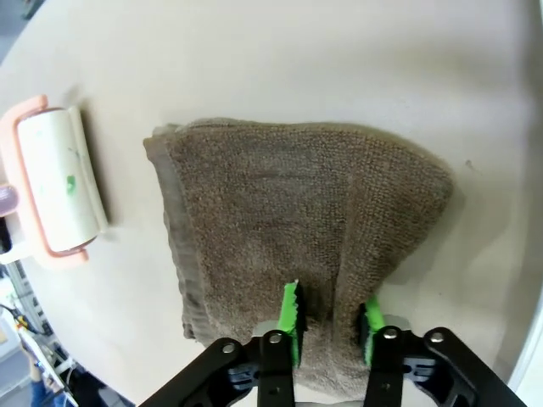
### Say which is nearer to the lens: the table located at (339, 60) or the roller located at (60, 186).
the table

### How far away does the cloth located at (288, 212) sit from the point where this was shot?
138 mm

### Please tell me whether pixel (75, 226) or pixel (289, 27) is farther from the camera.
pixel (75, 226)

